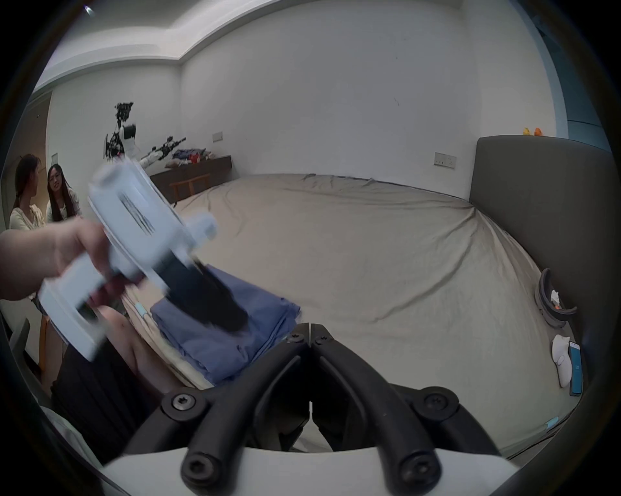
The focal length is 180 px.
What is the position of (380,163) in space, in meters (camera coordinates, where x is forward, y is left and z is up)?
(1.221, -0.522, 0.634)

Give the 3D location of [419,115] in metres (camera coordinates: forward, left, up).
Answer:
(0.918, -0.763, 0.934)

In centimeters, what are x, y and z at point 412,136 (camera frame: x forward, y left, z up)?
(101.9, -72.7, 79.9)

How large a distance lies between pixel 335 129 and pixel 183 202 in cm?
122.2

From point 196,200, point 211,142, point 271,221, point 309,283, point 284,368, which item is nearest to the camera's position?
point 284,368

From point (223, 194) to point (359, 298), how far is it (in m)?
1.059

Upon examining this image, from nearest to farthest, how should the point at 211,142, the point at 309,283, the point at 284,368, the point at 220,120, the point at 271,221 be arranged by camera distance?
the point at 284,368, the point at 309,283, the point at 271,221, the point at 220,120, the point at 211,142

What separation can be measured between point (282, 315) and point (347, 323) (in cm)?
10.5

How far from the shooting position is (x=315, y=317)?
28.8 cm

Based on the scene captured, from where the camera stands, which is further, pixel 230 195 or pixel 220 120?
pixel 220 120

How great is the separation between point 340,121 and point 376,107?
0.296m

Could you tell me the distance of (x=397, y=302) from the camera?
0.304 meters

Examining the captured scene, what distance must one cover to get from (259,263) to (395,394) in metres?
0.403

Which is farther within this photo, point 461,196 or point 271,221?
point 461,196

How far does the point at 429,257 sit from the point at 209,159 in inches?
80.27

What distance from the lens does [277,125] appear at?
4.450ft

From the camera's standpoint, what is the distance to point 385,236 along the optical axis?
521mm

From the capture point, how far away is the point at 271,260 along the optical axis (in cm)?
42.8

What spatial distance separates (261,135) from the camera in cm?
145.8

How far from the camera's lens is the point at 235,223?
0.633 meters

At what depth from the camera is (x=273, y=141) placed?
1.451 m

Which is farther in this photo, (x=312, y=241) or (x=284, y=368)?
(x=312, y=241)

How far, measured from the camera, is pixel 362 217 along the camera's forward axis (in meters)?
0.649
